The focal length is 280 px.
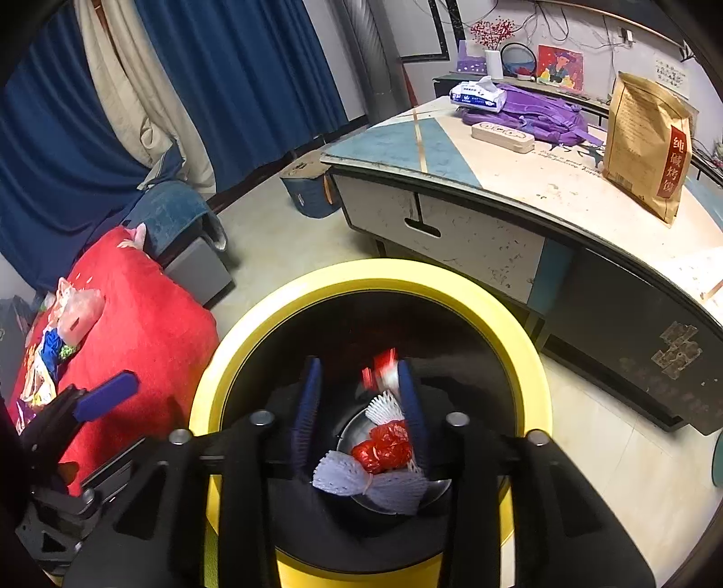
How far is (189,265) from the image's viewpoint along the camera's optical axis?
929 mm

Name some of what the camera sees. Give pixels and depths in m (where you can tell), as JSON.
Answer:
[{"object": "red-covered seat", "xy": [136, 308], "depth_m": 0.209}, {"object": "crumpled red wrapper", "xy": [384, 446], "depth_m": 0.328}, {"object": "red snack wrapper", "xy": [382, 367]}, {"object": "low table", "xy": [520, 190], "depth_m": 0.396}]

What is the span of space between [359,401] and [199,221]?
2.981 feet

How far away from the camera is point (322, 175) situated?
3.679 feet

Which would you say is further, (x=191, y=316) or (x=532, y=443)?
(x=191, y=316)

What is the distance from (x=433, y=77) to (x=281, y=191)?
4.899ft

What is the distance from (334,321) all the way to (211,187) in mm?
1835

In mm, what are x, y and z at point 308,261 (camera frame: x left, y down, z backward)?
(205, -144, -1103)

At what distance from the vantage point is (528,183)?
40.4cm

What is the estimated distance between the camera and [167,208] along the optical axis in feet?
2.706

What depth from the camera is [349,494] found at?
0.954 feet

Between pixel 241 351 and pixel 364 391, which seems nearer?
pixel 241 351

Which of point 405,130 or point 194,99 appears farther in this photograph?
point 194,99

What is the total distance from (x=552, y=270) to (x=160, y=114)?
1.902 meters

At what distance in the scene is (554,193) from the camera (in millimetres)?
370

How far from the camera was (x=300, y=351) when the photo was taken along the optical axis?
11.16 inches

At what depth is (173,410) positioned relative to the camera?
182 millimetres

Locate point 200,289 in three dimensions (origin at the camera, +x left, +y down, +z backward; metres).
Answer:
(0.656, -0.032, -1.010)
